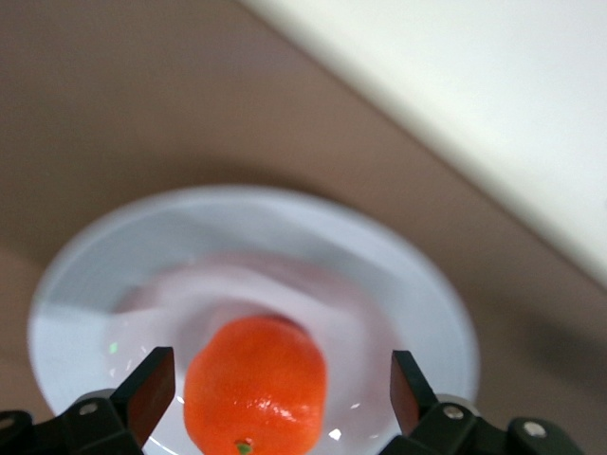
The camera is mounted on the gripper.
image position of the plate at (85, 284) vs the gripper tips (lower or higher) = higher
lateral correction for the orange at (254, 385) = 1 cm left
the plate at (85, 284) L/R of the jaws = left
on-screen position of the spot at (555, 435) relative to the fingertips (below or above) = below
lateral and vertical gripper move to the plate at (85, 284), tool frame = 10 cm left, then 3 cm up
